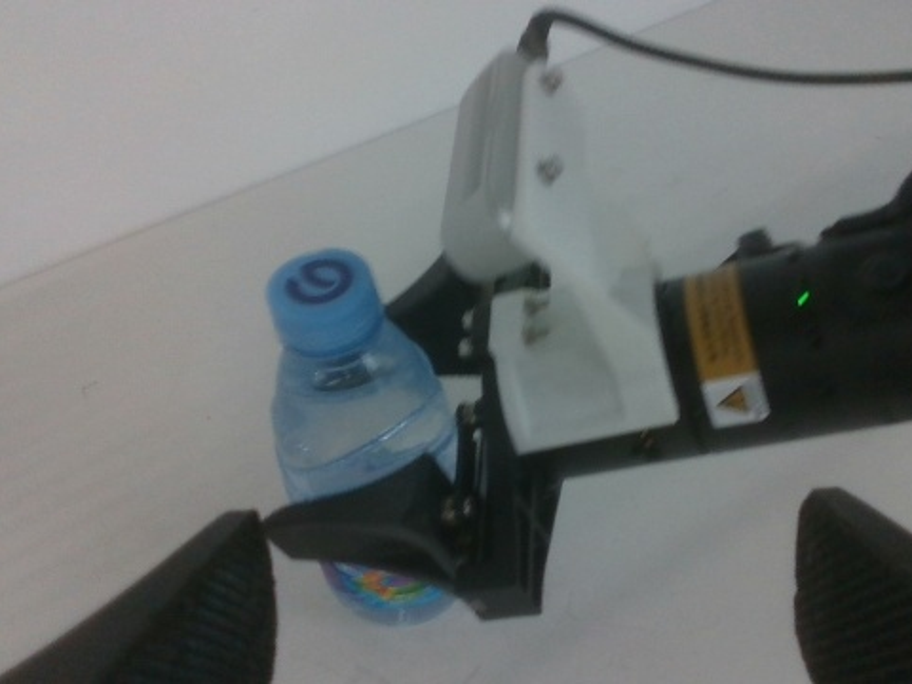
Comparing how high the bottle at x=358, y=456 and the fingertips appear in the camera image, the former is higher.
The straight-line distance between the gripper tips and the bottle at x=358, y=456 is 160 millimeters.
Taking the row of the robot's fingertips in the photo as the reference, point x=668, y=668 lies below it.
